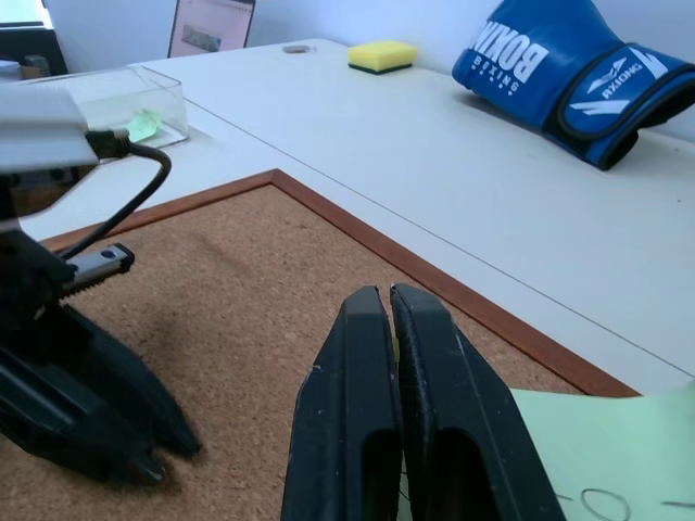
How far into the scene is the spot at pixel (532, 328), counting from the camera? Around 21.5 cm
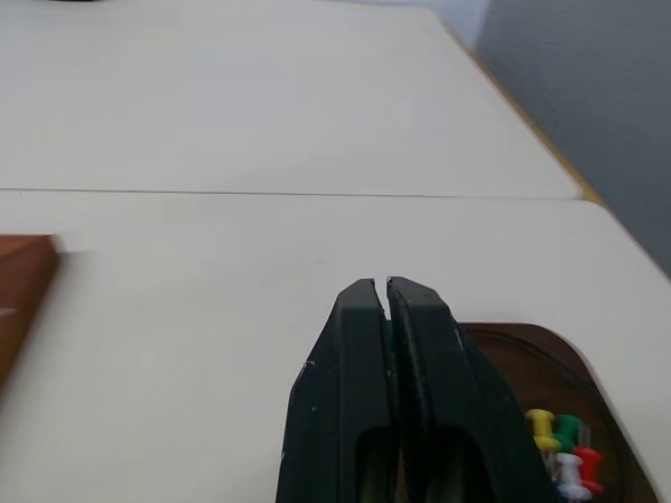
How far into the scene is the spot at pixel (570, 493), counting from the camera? Around 14.8 cm
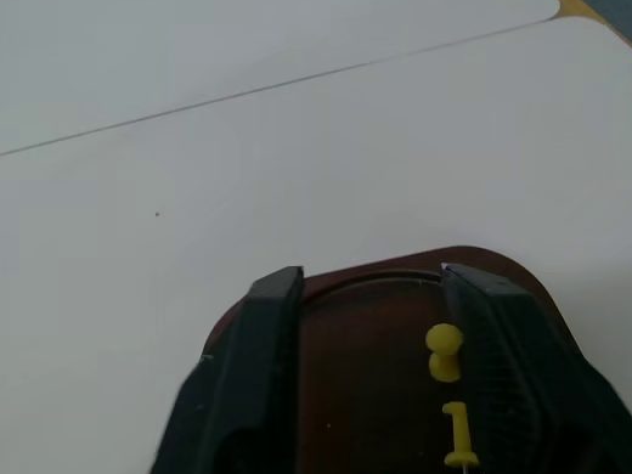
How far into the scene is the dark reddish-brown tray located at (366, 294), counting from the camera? Around 12.4 cm
